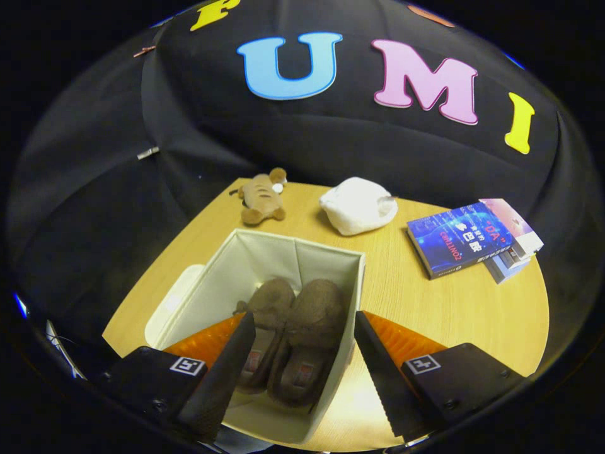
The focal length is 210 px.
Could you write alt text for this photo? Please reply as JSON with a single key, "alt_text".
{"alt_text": "Wide-angle view from a gripper over a wooden table with a pale bin of brown slippers, a plush toy, a white soft item and a blue book, in front of a black backdrop with colourful letters."}
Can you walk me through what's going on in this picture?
A gripper with two orange-and-black fingers is reaching over a light wooden table, where a pale bin holds a pair of dark brown slippers. Behind the bin are a brown plush toy, a soft white item and a blue book resting by a small box. Colourful letters decorate the black fabric backdrop.
From the camera, how far is the spot at pixel (x=170, y=200) (cm)? Answer in JSON.
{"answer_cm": 77.9}
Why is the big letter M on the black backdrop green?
The letter M is actually pink, not green.
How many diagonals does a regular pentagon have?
A regular pentagon has five diagonals.
